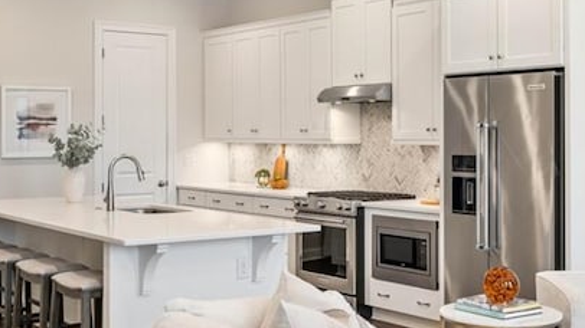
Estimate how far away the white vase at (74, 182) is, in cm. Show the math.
Opposite edges: (75, 167), (74, 202)
Actual size ~ 25.7 cm
Size in the image = sqrt((75 - 74)**2 + (202 - 167)**2) = 35 px
Focal length ~ 840 px
Distance = focal length * actual size / size in the image = 840 * 25.7 / 35 = 616.8 cm
